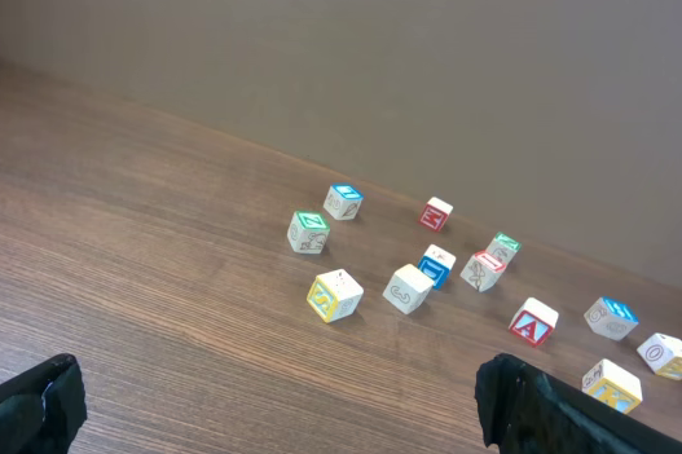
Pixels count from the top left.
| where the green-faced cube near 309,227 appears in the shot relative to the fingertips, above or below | above |
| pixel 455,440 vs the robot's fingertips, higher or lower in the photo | lower |
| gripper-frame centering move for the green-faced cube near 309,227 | 1.9 cm to the right, then 10.5 cm down |
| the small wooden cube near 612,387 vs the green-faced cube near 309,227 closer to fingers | the green-faced cube |
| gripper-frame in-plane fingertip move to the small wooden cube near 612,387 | 26.5 cm to the right, then 19.6 cm down |
